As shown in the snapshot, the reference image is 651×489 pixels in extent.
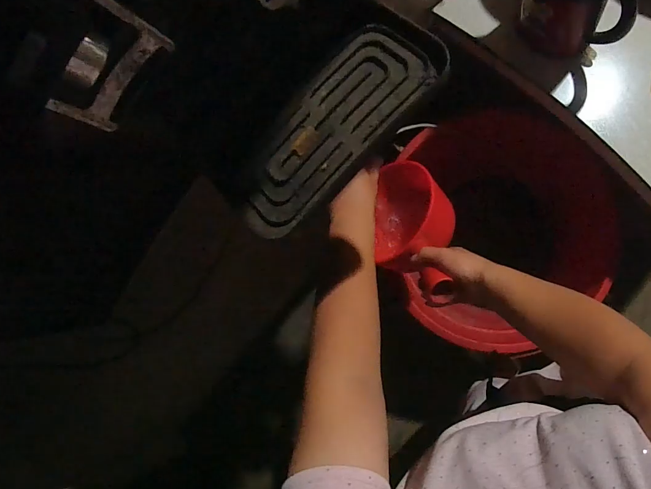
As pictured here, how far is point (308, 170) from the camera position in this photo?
24.8cm

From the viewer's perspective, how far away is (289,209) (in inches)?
9.87

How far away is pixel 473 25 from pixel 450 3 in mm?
72

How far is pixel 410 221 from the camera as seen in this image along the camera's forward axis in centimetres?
63.0

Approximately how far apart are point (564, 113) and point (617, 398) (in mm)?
523

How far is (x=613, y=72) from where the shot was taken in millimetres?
925

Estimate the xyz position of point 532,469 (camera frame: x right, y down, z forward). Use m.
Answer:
(0.135, 0.163, 0.201)

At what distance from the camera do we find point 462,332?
71.8 cm

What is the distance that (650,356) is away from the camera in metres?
0.204

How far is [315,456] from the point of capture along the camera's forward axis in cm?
26.2

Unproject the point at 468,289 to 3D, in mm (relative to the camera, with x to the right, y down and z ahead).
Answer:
(165, 53, 411)

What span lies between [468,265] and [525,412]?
7.04 inches

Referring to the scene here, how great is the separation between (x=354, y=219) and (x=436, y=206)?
0.588ft

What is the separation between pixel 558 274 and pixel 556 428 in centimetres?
137.6

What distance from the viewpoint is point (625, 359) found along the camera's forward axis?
0.726 ft

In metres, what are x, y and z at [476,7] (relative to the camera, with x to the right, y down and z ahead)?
(0.267, -0.471, 0.589)

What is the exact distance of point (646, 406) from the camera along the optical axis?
0.183 metres
